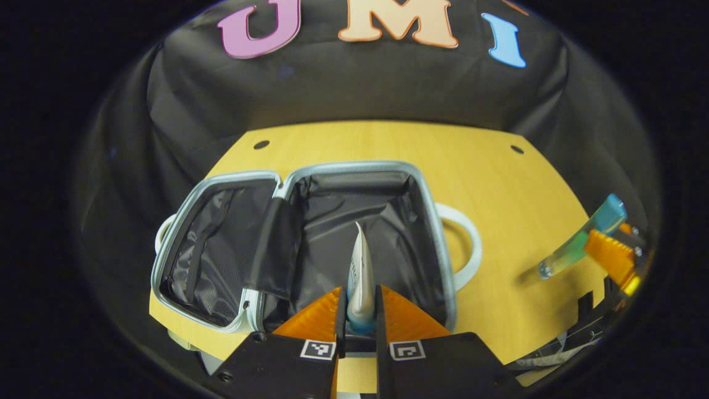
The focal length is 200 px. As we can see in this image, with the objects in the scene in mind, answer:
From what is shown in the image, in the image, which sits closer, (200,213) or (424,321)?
(424,321)

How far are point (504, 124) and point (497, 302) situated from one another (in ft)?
2.298

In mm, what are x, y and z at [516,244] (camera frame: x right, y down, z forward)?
(296, 90, 263)

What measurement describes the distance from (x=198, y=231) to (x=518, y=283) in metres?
0.576

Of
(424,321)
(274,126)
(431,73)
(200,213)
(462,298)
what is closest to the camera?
(424,321)

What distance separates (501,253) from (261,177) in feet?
1.469

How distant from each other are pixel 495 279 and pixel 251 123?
82.4 centimetres

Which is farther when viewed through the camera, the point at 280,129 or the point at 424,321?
the point at 280,129

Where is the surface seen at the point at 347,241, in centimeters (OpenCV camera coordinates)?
(-1.1, 7.1, 29.0)

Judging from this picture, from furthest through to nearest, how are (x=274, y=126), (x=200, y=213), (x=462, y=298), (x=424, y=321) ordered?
(x=274, y=126) > (x=200, y=213) > (x=462, y=298) > (x=424, y=321)

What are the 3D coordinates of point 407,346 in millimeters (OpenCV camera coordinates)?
(21, 67, 56)

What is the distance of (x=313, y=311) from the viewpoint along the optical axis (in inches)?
3.75

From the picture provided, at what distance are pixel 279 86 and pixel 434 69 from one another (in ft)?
1.501

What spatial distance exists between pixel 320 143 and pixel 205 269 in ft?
1.454

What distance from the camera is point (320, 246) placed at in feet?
0.930

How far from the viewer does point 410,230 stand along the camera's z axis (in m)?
0.293

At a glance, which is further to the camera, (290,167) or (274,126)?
(274,126)

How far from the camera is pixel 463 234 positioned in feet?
0.956

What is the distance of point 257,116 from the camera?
1.864ft

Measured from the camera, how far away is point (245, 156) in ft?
1.683

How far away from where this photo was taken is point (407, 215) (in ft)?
1.023

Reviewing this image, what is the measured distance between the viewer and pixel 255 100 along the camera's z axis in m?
0.510

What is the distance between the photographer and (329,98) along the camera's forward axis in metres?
0.525
